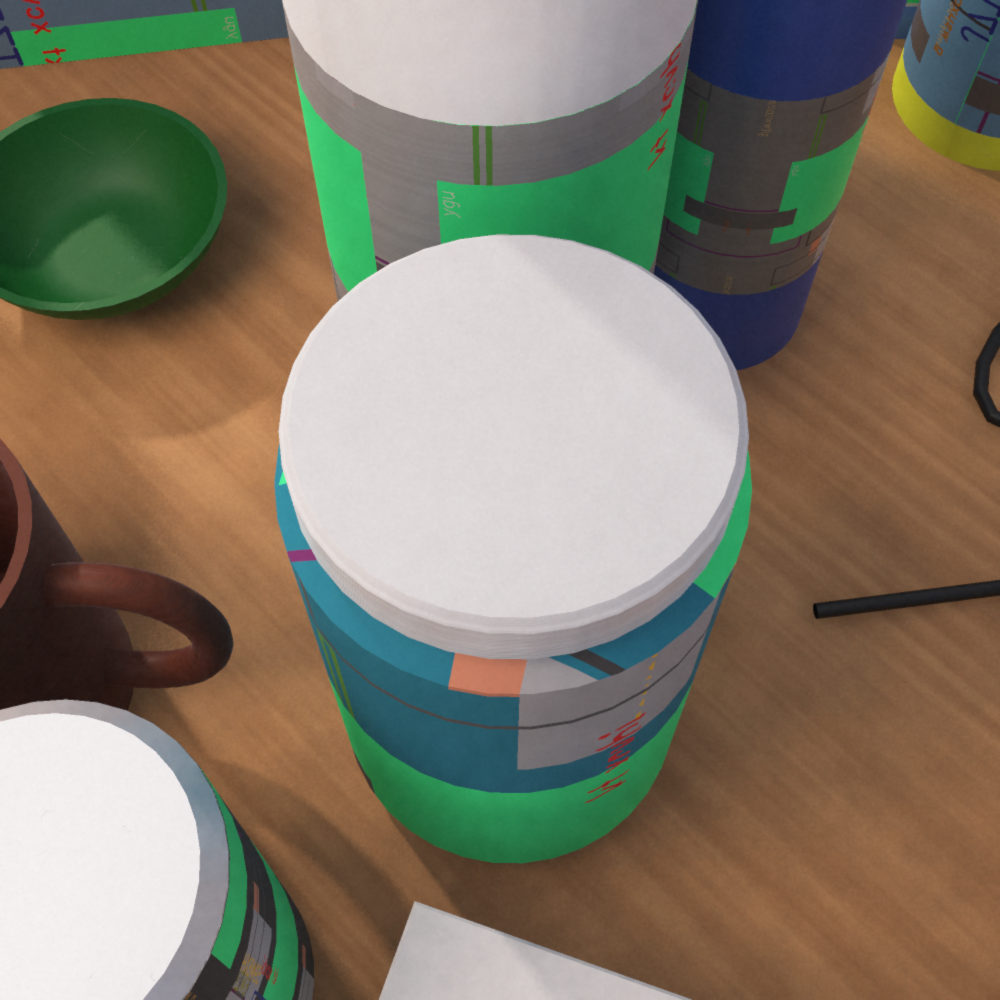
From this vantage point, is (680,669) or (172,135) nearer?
(680,669)

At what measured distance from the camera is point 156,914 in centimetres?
21.3

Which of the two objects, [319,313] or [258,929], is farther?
[319,313]

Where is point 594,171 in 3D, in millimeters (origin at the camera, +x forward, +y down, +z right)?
(271, -69, 20)

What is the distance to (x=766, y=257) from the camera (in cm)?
36.1

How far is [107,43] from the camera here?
472 millimetres

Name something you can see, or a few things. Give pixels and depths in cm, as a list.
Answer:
- jar (512, 531): 21.3 cm
- mug (87, 638): 32.1 cm

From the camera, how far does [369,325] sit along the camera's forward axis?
0.765 ft

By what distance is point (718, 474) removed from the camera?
21.8 cm

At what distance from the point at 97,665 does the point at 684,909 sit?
0.163m

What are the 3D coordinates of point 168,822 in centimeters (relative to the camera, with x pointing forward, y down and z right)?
(22.0, 5.5, -5.6)

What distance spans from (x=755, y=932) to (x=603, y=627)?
155mm

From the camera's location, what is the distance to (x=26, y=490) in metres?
0.287

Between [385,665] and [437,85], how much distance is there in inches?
4.30

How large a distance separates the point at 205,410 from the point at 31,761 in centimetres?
19.4

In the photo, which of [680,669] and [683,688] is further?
[683,688]

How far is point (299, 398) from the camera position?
22.6cm

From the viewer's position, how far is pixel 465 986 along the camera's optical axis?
0.272 m
